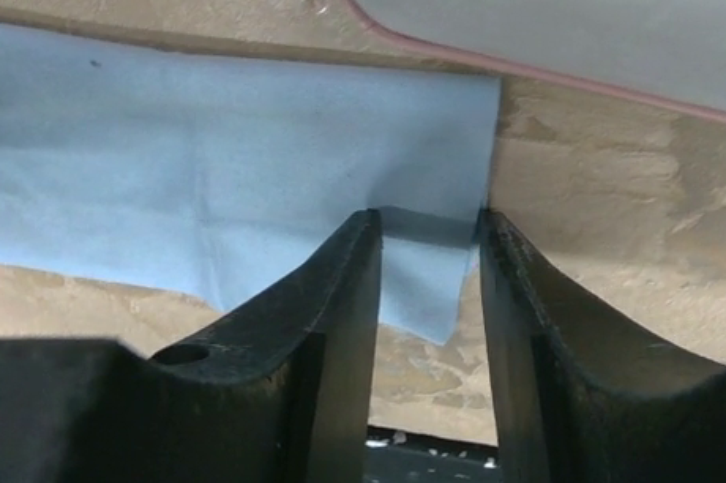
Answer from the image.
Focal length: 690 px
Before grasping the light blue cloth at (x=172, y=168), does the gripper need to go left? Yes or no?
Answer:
yes
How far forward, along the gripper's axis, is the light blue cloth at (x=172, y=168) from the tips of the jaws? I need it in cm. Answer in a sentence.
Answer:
The approach-axis offset between the TCP and the light blue cloth at (x=172, y=168) is 1.8 cm.
